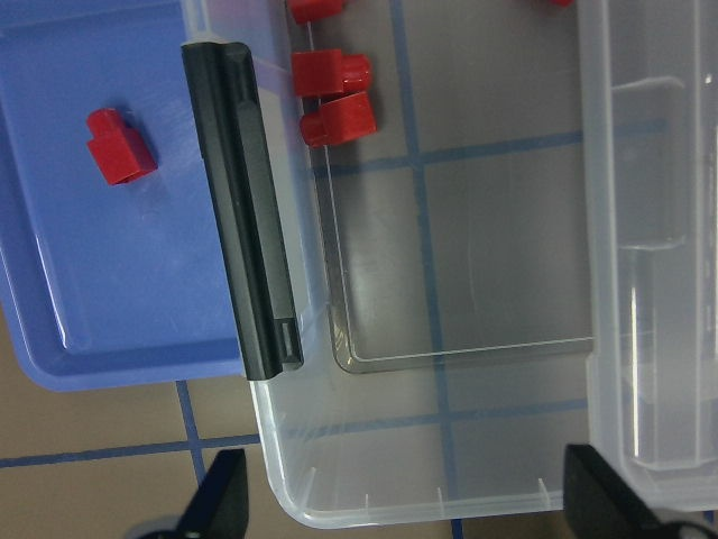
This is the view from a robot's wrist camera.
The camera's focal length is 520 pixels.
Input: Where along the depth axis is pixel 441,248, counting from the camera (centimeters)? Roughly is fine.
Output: That's 45 centimeters.
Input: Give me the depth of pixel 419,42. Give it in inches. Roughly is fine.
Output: 16 inches.
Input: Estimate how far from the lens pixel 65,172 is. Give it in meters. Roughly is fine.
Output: Around 0.45 meters.
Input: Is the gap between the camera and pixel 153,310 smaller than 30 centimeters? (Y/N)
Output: N.
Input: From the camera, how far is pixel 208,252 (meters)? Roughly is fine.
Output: Its depth is about 0.46 meters.
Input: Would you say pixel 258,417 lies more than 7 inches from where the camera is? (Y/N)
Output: Y.
